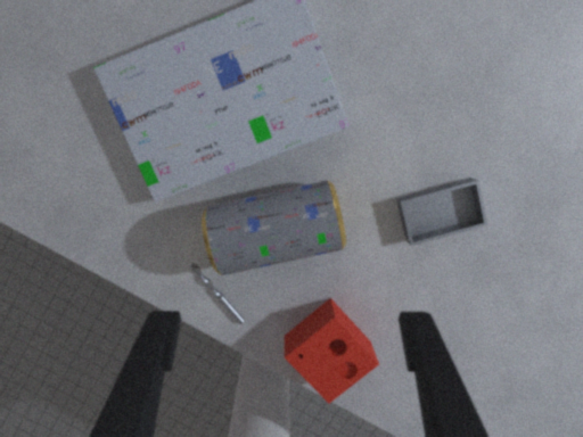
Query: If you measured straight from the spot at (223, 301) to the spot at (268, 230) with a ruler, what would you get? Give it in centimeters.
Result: 11.6
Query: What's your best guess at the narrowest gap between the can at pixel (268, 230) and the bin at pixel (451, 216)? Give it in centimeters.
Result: 6.0
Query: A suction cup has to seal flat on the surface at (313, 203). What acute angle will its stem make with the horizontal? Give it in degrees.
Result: 52
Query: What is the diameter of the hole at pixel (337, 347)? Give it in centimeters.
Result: 1.8
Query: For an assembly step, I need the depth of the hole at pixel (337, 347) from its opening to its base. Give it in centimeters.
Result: 1.4
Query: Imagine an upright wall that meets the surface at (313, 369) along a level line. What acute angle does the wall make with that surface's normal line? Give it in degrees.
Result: 0
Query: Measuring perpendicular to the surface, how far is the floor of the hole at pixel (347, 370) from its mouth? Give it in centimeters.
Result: 0.6
